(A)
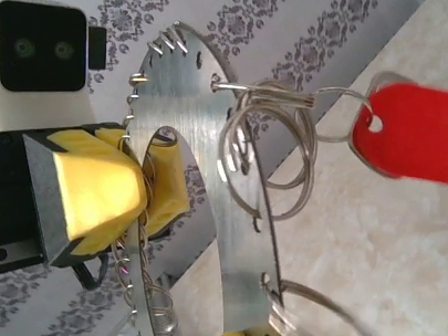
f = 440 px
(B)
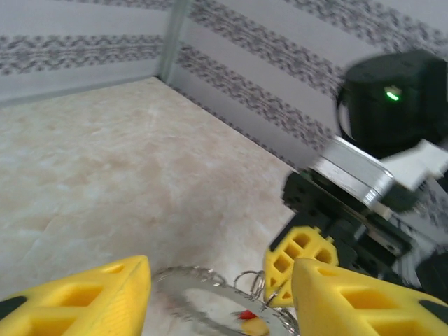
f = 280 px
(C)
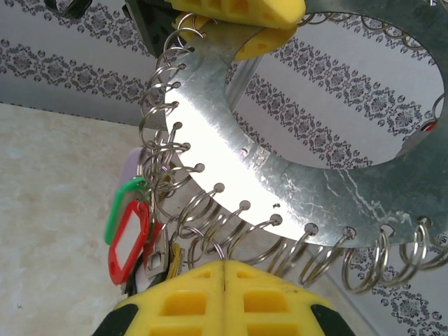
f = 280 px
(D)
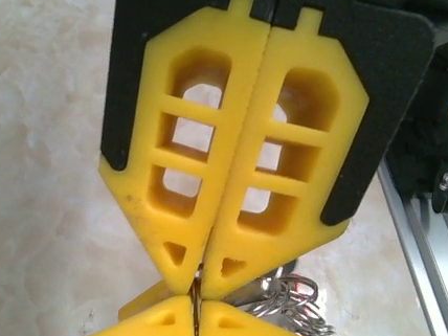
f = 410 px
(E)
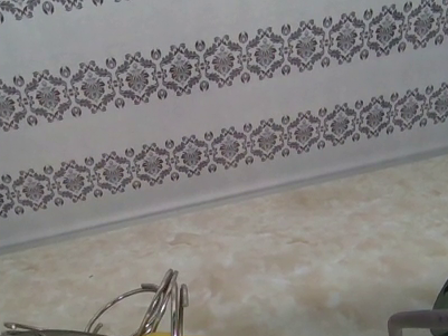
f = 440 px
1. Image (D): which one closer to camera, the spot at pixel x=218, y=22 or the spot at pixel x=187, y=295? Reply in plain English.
The spot at pixel x=218, y=22 is nearer the lens.
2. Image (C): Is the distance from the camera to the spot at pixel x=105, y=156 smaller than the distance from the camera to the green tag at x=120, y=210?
no
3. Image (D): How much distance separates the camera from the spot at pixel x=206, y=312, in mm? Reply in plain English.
It's about 83 mm away.
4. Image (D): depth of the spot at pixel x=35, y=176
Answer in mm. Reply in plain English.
The depth is 294 mm.
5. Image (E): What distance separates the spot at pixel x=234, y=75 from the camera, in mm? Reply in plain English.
Roughly 628 mm from the viewpoint.
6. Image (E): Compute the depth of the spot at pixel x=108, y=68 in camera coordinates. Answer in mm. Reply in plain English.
I'd estimate 572 mm.
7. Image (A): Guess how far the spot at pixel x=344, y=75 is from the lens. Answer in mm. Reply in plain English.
Roughly 809 mm.
